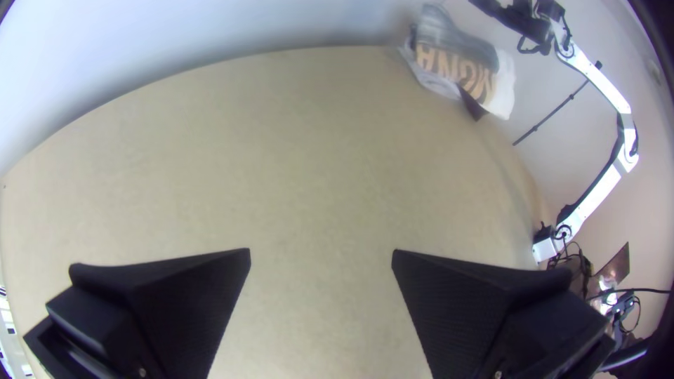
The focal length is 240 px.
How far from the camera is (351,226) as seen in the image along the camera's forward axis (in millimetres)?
286

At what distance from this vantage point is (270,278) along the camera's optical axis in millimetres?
231

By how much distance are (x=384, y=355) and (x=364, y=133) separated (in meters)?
0.313

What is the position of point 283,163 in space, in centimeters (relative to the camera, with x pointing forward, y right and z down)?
(29.5, -4.4, -3.8)

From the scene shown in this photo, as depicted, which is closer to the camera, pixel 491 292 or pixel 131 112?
pixel 491 292

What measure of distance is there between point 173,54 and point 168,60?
19 mm

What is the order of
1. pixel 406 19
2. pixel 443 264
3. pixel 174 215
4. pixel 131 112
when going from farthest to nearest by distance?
pixel 406 19
pixel 131 112
pixel 174 215
pixel 443 264

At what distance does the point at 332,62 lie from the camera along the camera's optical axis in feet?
1.421

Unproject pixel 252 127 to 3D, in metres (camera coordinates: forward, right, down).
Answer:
(0.304, -0.089, -0.089)

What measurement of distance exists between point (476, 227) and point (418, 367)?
0.256 metres

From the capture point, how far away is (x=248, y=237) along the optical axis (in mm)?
243

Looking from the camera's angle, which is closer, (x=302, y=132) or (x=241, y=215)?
(x=241, y=215)

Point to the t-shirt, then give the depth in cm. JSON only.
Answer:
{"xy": [456, 68], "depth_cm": 45.2}

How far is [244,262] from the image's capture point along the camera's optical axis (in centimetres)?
10.1

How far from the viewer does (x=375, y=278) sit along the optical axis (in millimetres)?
266

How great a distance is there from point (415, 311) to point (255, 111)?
12.31 inches

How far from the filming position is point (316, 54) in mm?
432

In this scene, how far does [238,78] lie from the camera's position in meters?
0.339
